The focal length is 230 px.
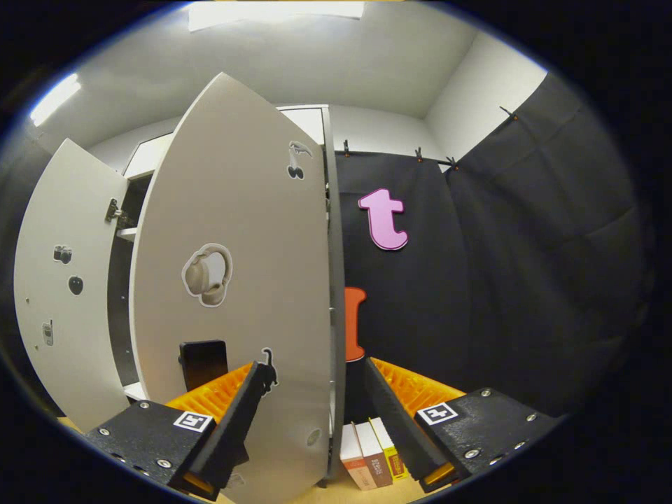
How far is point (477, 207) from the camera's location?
809 millimetres

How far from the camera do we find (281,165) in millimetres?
261

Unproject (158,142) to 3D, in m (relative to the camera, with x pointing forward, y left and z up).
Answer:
(0.400, 0.474, 0.358)

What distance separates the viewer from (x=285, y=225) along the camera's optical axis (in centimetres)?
25.2

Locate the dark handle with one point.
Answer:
(201, 361)

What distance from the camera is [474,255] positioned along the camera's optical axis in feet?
2.596

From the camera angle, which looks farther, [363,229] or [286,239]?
[363,229]

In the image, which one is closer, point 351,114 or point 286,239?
point 286,239

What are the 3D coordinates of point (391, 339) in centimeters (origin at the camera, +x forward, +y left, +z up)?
(72.4, -20.6, -34.9)

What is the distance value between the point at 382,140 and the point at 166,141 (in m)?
1.586

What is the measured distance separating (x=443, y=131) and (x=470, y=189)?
3.670ft

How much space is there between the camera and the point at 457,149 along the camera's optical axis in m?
1.367

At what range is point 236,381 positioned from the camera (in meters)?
0.106

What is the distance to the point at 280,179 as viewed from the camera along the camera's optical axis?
25.6 centimetres

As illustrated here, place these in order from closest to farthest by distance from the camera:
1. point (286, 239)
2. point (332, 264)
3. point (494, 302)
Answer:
point (286, 239)
point (332, 264)
point (494, 302)

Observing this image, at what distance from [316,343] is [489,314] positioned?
2.428ft

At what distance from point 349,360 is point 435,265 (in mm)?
506

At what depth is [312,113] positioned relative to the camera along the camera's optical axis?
453mm
